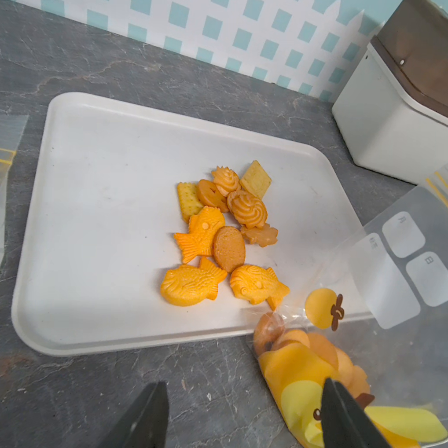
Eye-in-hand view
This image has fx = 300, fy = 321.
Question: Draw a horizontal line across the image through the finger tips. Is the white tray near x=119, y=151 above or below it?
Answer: above

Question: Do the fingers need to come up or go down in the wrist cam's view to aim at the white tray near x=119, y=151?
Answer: up

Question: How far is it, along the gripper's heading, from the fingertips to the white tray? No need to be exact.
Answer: 260 mm

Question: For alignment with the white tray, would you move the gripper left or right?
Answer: left

